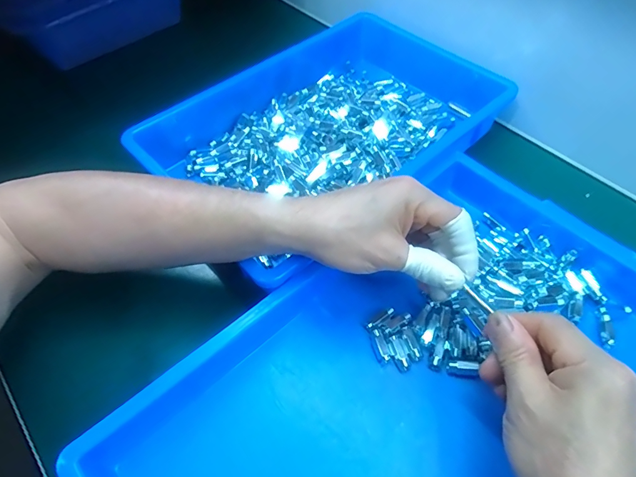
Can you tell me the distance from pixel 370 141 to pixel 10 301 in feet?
1.128

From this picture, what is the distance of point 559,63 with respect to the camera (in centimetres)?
52.0

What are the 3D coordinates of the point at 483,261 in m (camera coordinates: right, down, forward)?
(0.156, 0.022, 0.378)

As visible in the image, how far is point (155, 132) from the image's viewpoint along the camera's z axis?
1.427 feet

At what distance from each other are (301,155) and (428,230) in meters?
0.182

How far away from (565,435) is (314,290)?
21.7cm

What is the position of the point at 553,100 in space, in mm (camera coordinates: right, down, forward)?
(321, -188, 547)

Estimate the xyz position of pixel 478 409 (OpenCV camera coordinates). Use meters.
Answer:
(0.122, 0.130, 0.305)

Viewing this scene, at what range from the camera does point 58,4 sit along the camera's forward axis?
19.89 inches

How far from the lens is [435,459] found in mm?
290

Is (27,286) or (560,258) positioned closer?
(27,286)

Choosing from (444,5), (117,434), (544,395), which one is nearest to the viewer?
(544,395)

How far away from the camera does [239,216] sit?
28.4 cm

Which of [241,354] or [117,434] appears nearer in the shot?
[117,434]

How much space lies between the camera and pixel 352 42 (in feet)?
1.837

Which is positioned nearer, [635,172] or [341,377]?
[341,377]

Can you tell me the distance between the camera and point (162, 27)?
0.659 m

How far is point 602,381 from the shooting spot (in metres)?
0.207

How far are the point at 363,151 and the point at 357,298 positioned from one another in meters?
0.161

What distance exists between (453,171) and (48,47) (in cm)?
55.8

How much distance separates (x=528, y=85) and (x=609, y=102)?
0.329 feet

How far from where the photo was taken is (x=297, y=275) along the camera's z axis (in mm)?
337

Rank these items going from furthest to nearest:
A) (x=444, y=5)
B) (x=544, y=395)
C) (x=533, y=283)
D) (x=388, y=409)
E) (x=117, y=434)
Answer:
(x=444, y=5) > (x=533, y=283) > (x=388, y=409) > (x=117, y=434) > (x=544, y=395)
